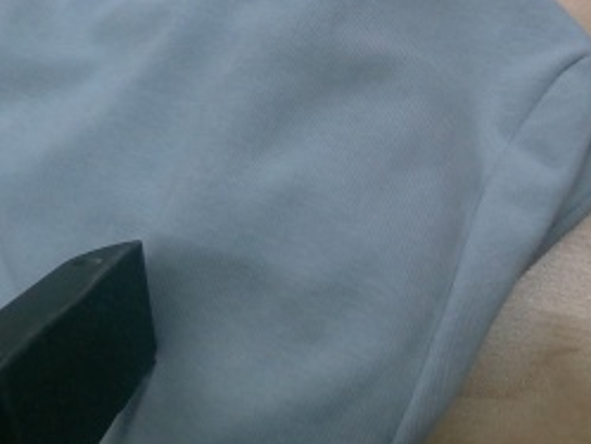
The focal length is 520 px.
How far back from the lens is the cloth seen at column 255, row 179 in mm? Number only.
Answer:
86
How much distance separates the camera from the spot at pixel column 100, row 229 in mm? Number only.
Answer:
97
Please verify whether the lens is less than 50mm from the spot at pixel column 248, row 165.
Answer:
no
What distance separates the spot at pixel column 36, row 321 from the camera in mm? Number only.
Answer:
66
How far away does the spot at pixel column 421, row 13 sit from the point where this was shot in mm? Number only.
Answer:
101
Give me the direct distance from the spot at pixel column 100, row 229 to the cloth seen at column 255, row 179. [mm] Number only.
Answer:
31
